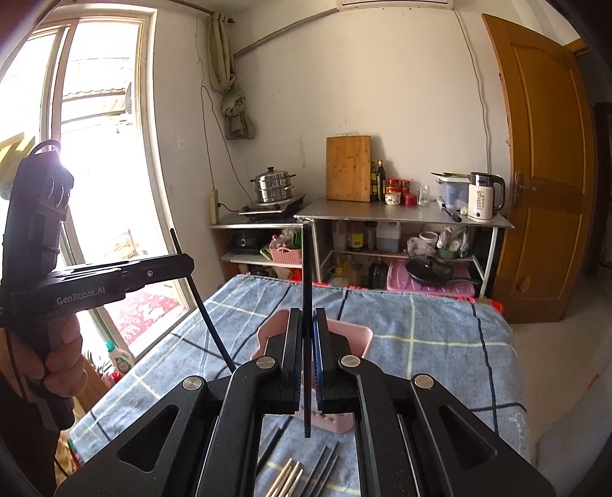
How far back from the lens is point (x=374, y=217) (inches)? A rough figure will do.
45 inches.
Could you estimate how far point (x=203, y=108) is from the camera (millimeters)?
1270 millimeters.
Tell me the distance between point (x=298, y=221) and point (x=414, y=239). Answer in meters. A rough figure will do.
0.75 meters.
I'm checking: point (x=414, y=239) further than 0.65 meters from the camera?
Yes.
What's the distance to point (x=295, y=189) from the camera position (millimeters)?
1708 millimeters.
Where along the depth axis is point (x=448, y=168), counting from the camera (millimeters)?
1224 millimeters.
